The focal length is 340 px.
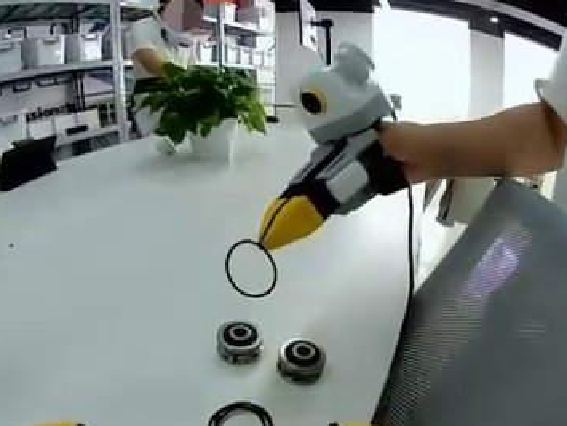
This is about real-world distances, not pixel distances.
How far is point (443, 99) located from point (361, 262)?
5.440 metres

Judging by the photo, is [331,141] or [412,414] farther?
[331,141]

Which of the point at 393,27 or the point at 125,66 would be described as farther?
the point at 393,27

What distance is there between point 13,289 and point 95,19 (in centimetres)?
319.7

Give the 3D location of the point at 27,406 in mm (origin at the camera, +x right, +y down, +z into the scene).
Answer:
(-211, 156, 186)

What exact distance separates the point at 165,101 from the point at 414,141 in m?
0.775

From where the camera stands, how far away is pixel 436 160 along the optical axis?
1.013 feet

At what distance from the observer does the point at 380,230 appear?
586 millimetres

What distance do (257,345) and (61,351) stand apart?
195 mm

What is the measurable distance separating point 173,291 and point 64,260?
7.65 inches

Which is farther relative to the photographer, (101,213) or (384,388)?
(101,213)

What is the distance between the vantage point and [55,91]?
2327 mm

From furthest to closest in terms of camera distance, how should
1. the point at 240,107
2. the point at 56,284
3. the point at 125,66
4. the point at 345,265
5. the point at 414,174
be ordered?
the point at 125,66 > the point at 240,107 > the point at 345,265 > the point at 56,284 > the point at 414,174

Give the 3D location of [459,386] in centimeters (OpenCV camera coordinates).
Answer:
(14.5, 12.5, 21.3)

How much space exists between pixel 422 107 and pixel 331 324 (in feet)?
18.213

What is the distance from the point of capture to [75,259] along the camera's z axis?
418 mm

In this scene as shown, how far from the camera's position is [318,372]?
0.261m

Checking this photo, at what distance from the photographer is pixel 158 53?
142.1 centimetres

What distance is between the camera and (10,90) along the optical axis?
75.80 inches

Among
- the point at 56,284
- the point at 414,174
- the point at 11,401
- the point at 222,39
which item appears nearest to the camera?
the point at 11,401

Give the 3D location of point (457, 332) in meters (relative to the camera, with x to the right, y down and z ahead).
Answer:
(0.163, 0.098, 0.264)

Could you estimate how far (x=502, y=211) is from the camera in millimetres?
305

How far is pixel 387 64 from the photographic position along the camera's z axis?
508.5 centimetres
